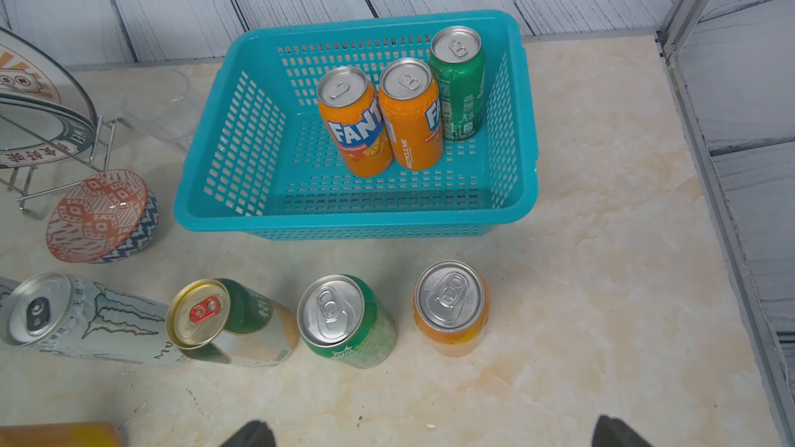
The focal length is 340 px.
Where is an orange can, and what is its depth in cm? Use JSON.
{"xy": [409, 88], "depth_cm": 33.6}
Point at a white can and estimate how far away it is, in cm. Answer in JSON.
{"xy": [66, 316], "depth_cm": 24.7}
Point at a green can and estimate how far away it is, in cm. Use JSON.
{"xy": [456, 61], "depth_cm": 34.9}
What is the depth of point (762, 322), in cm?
35.0
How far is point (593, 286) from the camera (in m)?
0.36
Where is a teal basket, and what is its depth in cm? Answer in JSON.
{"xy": [269, 182], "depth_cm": 43.4}
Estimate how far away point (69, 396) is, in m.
0.37
